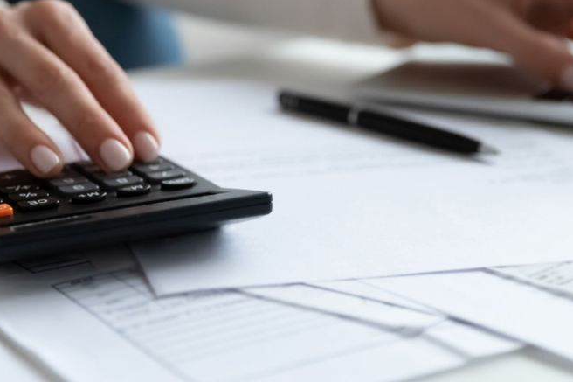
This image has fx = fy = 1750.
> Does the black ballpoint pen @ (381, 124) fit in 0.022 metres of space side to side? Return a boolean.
True
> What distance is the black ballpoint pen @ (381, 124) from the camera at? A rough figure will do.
That's 0.87 metres.
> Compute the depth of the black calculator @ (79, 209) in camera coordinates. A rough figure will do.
Looks like 0.71 metres.
